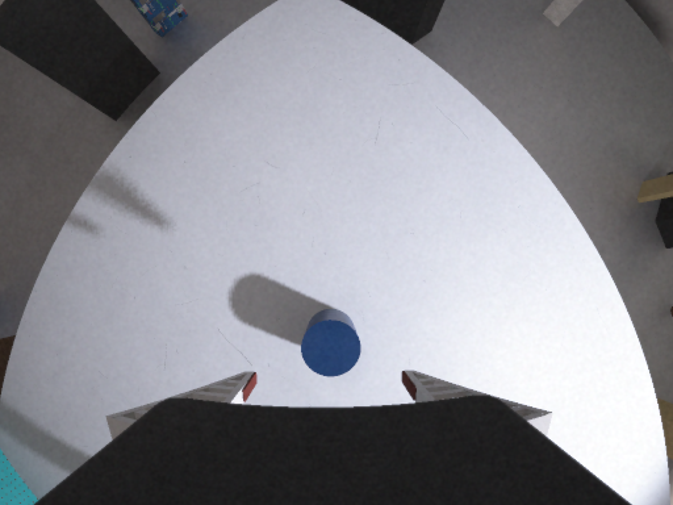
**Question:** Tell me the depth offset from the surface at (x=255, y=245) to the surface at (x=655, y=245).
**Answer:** 88.9 cm

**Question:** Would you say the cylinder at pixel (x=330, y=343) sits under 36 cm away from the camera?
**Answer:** yes

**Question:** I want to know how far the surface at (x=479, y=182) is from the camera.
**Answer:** 26.7 cm

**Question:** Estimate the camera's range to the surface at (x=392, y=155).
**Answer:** 26.6 cm

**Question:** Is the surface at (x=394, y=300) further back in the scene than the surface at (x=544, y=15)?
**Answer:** no

